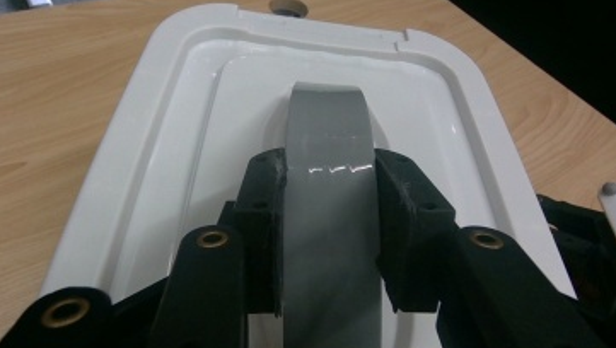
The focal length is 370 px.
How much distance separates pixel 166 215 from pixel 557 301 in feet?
0.325

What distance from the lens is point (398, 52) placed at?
0.189 metres

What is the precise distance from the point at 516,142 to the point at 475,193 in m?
0.276

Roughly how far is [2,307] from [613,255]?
14.07 inches

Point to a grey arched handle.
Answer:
(328, 135)

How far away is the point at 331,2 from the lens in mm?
486

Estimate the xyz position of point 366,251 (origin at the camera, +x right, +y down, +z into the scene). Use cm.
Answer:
(1.4, 1.9, 9.4)

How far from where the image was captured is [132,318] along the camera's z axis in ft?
0.210

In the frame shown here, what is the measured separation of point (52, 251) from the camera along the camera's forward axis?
237mm

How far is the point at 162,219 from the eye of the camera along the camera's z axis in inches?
4.41

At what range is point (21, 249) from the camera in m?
0.233

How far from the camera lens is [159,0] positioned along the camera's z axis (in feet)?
1.371

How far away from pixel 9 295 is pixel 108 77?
202 millimetres

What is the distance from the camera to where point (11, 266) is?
8.91 inches

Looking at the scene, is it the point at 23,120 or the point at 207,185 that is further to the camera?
the point at 23,120

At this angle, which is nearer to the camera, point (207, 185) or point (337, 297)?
point (337, 297)

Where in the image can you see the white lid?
(180, 135)

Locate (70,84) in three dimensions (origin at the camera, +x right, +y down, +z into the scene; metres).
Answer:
(-0.212, -0.080, 0.320)

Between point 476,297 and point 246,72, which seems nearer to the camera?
point 476,297
